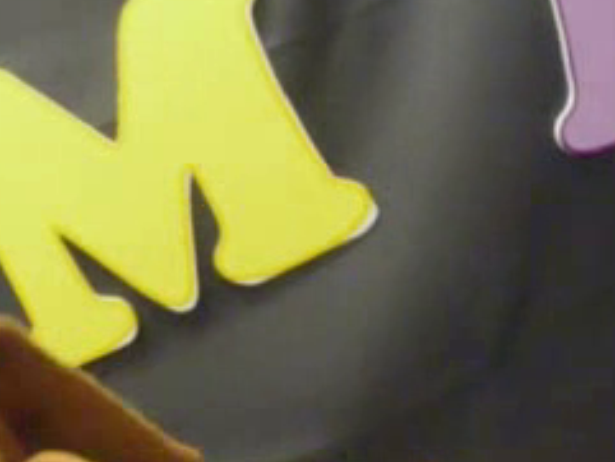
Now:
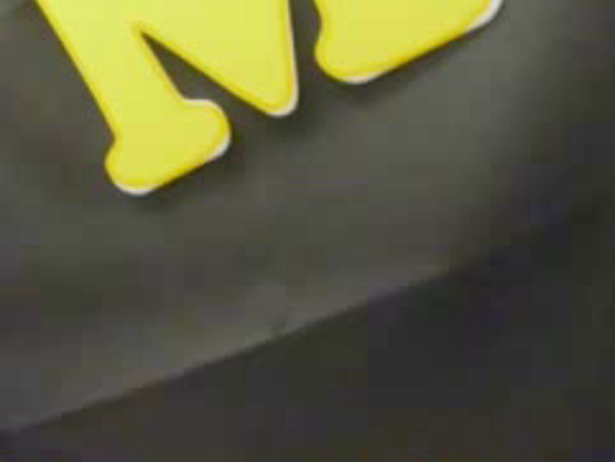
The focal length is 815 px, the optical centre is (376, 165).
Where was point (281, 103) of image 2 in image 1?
[184, 301]
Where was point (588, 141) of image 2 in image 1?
[455, 330]
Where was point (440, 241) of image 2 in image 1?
[326, 420]
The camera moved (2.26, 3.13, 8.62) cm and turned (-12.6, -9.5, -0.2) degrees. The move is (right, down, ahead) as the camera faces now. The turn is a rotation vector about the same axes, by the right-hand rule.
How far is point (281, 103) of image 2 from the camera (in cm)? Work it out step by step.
Same point in image 1: (184, 301)
Lens distortion: too large to triangulate
Depth by eye ≈ 61.6 cm
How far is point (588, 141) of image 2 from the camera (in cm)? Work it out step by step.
Same point in image 1: (455, 330)
Lens distortion: too large to triangulate
Depth by eye ≈ 61.1 cm
